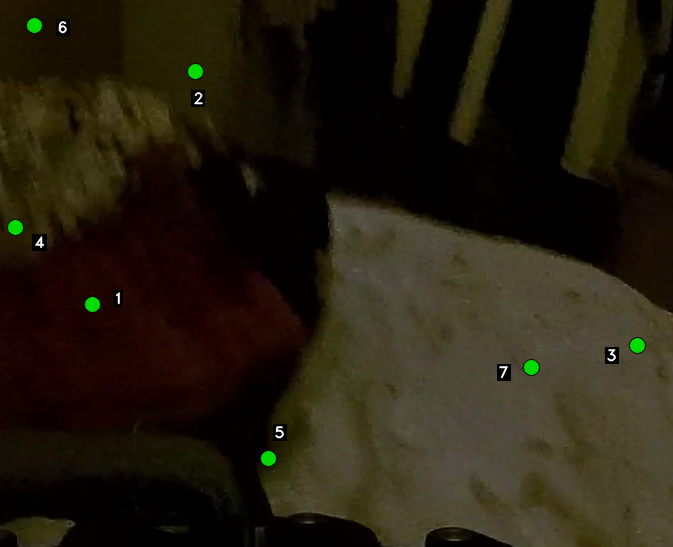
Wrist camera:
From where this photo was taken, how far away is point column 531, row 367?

690 mm.

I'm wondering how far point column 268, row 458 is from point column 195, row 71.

1977 mm.

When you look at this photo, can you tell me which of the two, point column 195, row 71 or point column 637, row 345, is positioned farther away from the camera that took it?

Point column 195, row 71.

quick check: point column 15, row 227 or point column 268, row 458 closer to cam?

Point column 15, row 227.

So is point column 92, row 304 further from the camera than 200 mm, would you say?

Yes.

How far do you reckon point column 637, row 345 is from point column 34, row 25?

1703 mm.

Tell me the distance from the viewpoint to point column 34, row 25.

1662 mm.

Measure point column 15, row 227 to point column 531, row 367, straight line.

522 mm.

